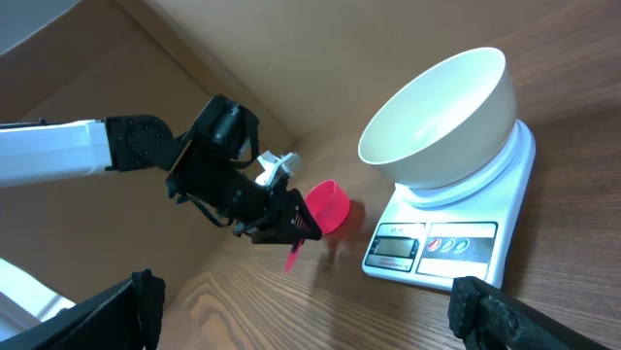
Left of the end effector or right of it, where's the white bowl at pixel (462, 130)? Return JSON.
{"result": "right"}

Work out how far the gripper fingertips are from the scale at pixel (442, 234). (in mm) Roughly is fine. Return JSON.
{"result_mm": 241}

